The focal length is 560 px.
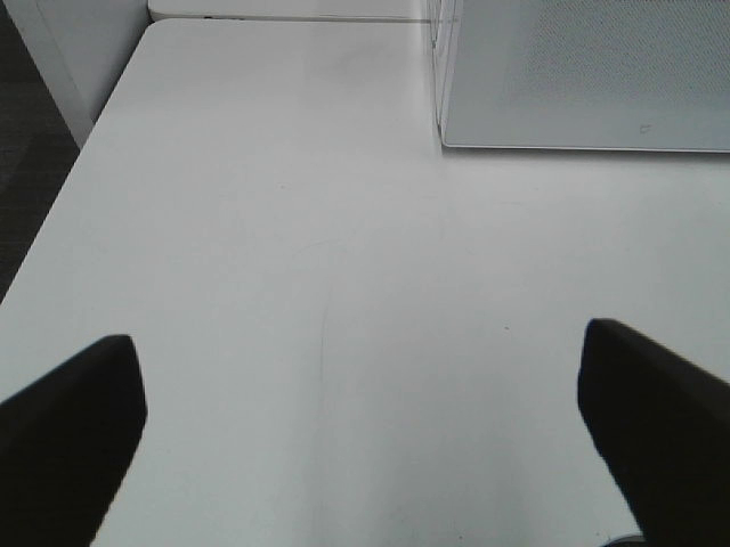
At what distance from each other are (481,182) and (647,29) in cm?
17.7

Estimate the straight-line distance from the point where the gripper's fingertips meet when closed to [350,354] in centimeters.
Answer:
29.6

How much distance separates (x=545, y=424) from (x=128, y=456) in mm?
323

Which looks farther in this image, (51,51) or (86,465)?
(51,51)

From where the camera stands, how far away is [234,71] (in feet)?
2.122

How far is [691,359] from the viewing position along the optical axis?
410 millimetres

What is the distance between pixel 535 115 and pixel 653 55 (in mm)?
100

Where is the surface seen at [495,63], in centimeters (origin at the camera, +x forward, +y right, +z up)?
(46.3, 10.9, 15.2)

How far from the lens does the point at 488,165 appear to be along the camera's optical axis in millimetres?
541

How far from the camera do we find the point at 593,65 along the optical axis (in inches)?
18.40

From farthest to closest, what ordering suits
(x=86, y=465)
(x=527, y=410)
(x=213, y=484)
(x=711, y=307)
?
(x=711, y=307) > (x=527, y=410) > (x=213, y=484) > (x=86, y=465)

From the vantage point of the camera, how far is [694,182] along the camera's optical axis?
524 mm

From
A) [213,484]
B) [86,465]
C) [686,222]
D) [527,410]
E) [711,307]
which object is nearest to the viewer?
[86,465]

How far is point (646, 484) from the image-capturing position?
100mm

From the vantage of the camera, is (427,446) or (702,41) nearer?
(427,446)

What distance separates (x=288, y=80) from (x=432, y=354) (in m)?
0.373

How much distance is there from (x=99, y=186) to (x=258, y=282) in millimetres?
195

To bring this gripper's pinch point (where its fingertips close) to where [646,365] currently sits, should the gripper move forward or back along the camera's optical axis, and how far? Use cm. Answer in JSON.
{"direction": "back", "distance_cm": 2.3}

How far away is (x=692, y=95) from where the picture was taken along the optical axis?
0.487 metres

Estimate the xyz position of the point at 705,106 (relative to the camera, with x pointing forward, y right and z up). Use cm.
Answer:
(49.6, 29.9, 12.4)

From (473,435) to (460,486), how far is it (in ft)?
0.112

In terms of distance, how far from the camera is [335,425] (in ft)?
1.243

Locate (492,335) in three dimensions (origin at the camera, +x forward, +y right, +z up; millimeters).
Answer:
(423, 97, -65)

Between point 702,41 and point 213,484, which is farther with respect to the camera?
point 702,41

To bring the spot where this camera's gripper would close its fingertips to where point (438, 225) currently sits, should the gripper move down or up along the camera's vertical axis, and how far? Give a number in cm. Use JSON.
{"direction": "up", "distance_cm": 5.2}

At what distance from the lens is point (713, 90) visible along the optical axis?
0.483 metres

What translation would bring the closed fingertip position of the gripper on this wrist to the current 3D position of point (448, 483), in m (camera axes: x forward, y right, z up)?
(0.234, 0.054, -0.116)
